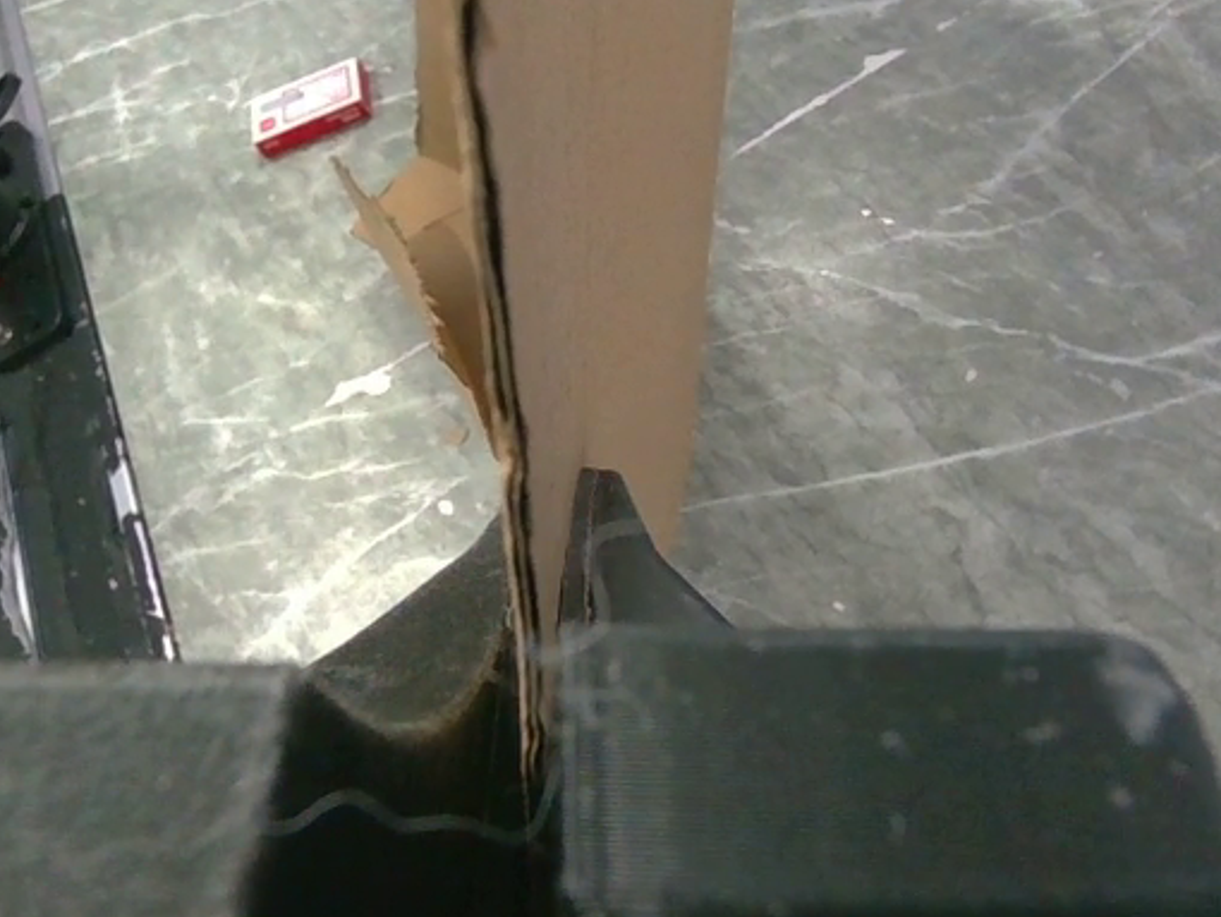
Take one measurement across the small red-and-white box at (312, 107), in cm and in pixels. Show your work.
Actual span: about 7.4 cm
Opposite edges: (253, 132), (368, 85)
Span in the image = sqrt((368 - 253)^2 + (132 - 85)^2) = 124 px
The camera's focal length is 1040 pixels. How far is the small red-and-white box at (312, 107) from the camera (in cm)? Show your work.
Distance from the camera = focal length * actual span / span in the image = 1040 * 7.4 / 124 = 62.1 cm
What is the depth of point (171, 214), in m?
0.599
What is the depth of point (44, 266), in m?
0.597
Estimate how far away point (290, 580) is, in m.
0.455
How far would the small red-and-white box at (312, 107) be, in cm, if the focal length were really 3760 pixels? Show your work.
Distance from the camera = focal length * actual span / span in the image = 3760 * 7.4 / 124 = 224.4 cm
